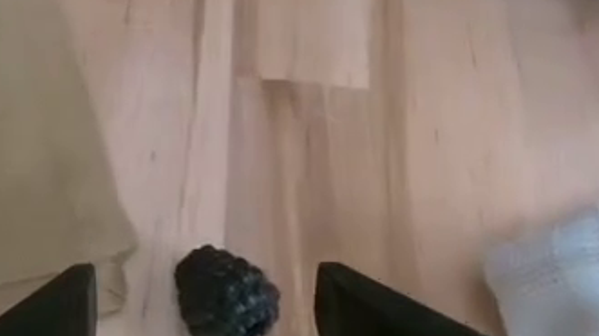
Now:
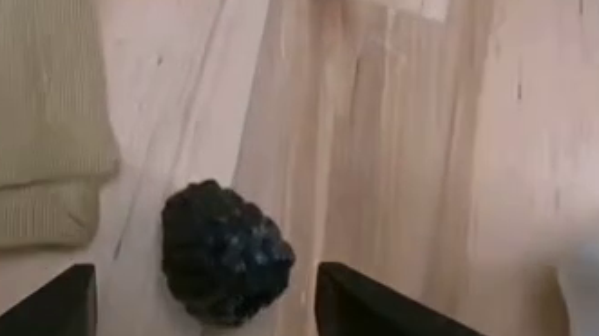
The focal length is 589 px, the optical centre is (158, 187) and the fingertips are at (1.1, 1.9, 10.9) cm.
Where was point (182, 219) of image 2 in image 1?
[190, 278]
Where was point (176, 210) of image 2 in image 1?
[185, 271]
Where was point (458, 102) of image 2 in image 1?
[390, 151]
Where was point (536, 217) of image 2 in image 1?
[466, 234]
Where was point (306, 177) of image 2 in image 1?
[281, 230]
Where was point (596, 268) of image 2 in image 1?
[507, 266]
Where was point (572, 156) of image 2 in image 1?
[486, 180]
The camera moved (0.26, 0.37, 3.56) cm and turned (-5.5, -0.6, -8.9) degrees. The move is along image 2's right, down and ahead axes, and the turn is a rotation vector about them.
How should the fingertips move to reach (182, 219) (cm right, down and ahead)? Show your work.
In image 1: (190, 278)
Lens distortion: small
Without the rotation = (190, 278) rotated by (5.5, 0.6, 8.9) degrees = (186, 225)
Disparity in y = 225 - 219 = 6 px, too small to triangulate
Depth ≈ 10.8 cm
Right of the camera = (x - centre x) · depth / focal length = (182 - 158) · 10.8 / 589 = 0.4 cm
Down from the camera = (y - centre y) · depth / focal length = (219 - 187) · 10.8 / 589 = 0.6 cm
Offset = (right, down, depth) - fingertips = (0.4, 0.6, 10.8) - (1.1, 1.9, 10.9) = (-0.7, -1.3, -0.1) cm
Would the fingertips close on that exact spot? maybe
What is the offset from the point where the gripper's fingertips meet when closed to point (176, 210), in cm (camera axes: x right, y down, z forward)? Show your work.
In image 1: (185, 271)
Lens distortion: small
Without the rotation = (185, 271) rotated by (5.5, 0.6, 8.9) degrees = (182, 218)
Disparity in y = 218 - 210 = 8 px, too small to triangulate
Depth ≈ 11.0 cm
Right of the camera = (x - centre x) · depth / focal length = (176 - 158) · 11.0 / 589 = 0.3 cm
Down from the camera = (y - centre y) · depth / focal length = (210 - 187) · 11.0 / 589 = 0.4 cm
Offset = (right, down, depth) - fingertips = (0.3, 0.4, 11.0) - (1.1, 1.9, 10.9) = (-0.8, -1.5, 0.1) cm
Would the fingertips close on that exact spot? maybe
